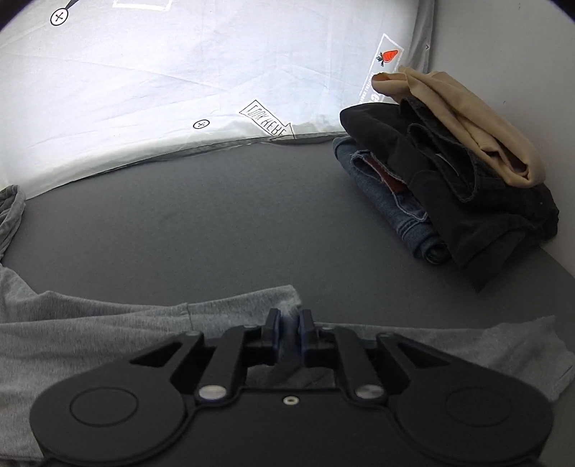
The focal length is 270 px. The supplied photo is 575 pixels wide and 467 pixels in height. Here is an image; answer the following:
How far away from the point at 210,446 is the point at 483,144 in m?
0.326

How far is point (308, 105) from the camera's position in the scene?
18.35 inches

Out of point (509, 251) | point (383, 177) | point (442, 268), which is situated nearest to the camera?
point (509, 251)

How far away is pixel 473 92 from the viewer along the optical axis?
37.6 centimetres

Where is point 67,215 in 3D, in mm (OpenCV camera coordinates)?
(-306, -45, 260)

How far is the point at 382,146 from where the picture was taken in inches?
10.97

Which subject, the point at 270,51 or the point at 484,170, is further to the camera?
the point at 270,51

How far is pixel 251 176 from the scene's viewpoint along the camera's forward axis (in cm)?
37.3

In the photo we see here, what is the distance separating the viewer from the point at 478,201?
0.675ft

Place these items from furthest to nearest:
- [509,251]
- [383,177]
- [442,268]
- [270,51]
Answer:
[270,51] → [383,177] → [442,268] → [509,251]

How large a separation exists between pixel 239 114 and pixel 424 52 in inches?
17.16

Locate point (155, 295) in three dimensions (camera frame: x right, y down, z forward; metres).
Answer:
(-0.116, 0.039, 0.198)

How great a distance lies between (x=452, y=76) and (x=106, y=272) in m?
0.669

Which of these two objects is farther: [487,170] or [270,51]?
[270,51]

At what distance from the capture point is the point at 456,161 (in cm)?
22.9

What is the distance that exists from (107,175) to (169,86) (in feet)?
0.571

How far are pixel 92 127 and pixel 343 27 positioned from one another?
456mm

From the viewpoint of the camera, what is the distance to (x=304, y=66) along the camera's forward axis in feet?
1.290

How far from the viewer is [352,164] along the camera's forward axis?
339mm

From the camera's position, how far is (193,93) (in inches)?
13.52

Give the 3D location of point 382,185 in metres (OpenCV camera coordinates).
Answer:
(0.107, -0.078, 0.312)
